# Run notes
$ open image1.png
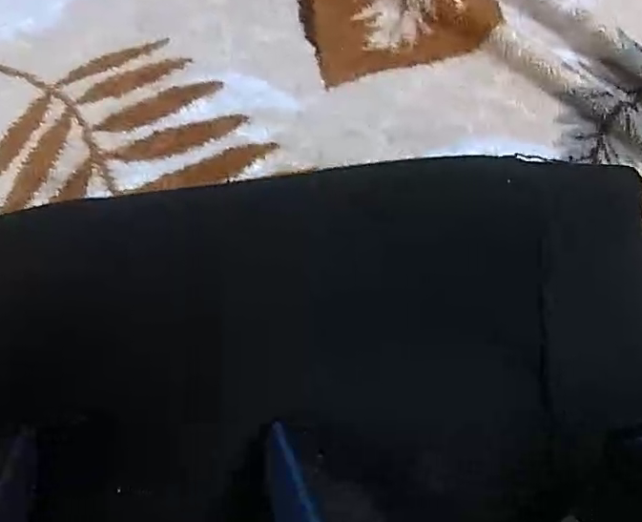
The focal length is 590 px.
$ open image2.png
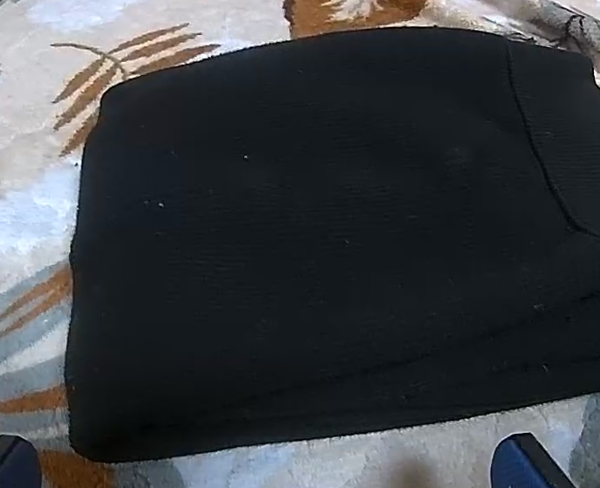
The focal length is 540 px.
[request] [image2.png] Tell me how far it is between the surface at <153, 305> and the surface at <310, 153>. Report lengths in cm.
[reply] approx. 6.7 cm
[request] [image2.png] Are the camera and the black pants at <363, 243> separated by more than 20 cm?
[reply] no
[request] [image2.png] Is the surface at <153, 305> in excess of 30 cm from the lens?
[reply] no
